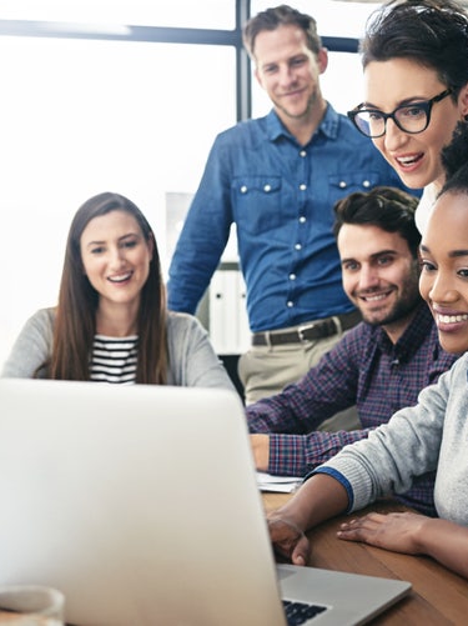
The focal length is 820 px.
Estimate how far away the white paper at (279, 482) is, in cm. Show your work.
Endpoints: (256, 475), (302, 482)
Real span ≈ 8.3 cm
Span in pixels = sqrt((302 - 256)^2 + (482 - 475)^2) = 47 px
Distance from the camera = focal length * real span / span in pixels = 820 * 8.3 / 47 = 144.8 cm
